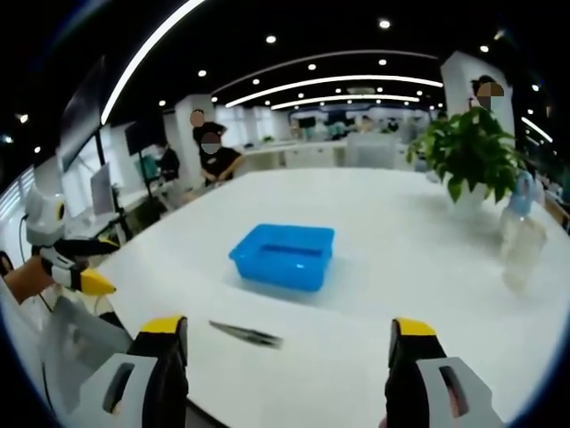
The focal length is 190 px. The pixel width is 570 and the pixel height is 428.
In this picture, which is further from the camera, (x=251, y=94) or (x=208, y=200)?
(x=251, y=94)

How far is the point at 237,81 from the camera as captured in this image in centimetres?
297.0

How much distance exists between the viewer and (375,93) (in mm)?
3670

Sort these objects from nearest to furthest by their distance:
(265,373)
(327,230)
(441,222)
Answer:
(265,373), (327,230), (441,222)

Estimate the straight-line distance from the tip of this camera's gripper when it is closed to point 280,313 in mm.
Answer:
158

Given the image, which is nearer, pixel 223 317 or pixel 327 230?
pixel 223 317

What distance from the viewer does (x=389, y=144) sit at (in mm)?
1232

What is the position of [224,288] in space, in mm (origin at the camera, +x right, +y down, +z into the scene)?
(-118, 117, 328)

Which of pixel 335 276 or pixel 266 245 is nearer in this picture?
pixel 335 276

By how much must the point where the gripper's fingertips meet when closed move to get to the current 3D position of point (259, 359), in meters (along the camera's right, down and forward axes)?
(-0.040, 0.111, 0.073)

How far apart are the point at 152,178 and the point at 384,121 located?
528.4 centimetres

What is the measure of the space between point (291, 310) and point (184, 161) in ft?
14.087

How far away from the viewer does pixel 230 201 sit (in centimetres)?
78.0

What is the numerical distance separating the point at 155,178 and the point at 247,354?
73.51 inches

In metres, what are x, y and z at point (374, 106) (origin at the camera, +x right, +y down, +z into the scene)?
(2.369, -3.265, 3.997)

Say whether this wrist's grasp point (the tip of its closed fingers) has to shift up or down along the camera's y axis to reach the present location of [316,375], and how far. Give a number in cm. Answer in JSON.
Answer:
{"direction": "down", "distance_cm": 11.5}

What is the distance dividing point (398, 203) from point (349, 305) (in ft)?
1.436

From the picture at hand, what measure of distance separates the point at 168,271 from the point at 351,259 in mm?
423

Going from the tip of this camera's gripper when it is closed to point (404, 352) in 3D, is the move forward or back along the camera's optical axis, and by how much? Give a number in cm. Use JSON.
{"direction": "back", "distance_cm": 7.0}

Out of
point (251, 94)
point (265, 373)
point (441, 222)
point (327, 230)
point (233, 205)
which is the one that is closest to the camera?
point (265, 373)

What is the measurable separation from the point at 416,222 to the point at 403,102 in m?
5.482

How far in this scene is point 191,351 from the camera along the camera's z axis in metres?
0.207

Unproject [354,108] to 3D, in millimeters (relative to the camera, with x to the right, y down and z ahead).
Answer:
(1867, -3316, 4328)

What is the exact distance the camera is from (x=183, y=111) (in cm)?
287.9

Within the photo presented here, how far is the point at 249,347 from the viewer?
0.712 feet

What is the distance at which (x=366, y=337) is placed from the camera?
204 mm

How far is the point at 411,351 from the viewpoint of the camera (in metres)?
0.054
